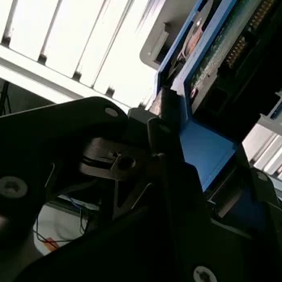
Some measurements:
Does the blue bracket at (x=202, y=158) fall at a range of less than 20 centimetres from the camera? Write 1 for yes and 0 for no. 1
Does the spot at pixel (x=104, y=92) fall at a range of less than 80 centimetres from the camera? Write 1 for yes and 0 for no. 1
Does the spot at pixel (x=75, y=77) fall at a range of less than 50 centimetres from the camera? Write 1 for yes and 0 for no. 1
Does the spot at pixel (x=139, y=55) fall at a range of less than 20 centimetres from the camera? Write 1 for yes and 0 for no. 0
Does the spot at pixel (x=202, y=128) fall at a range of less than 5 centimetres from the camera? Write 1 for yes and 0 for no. 0
